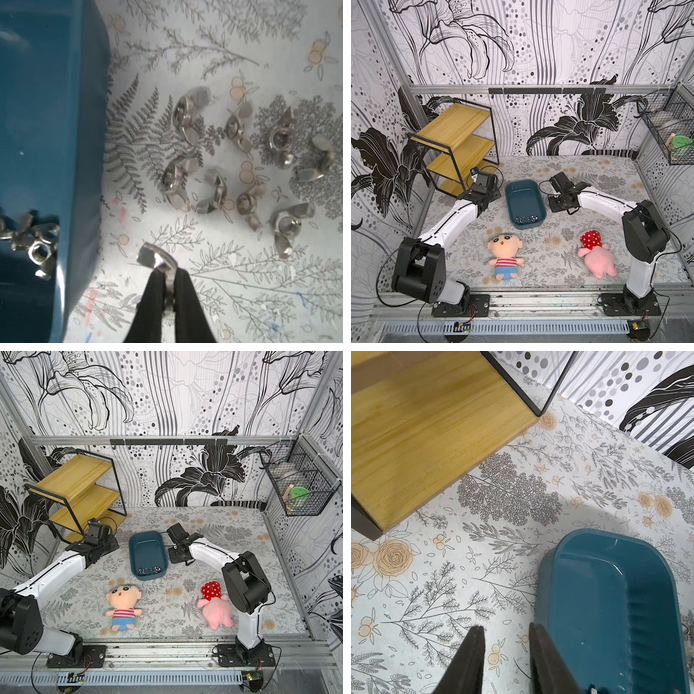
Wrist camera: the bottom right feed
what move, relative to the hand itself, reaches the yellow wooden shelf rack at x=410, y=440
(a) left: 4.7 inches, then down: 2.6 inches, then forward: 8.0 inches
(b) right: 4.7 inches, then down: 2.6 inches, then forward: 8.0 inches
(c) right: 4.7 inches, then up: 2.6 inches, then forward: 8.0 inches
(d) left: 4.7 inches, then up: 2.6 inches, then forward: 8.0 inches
(d)

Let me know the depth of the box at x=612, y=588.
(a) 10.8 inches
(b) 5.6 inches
(a)

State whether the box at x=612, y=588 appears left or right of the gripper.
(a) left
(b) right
(b)

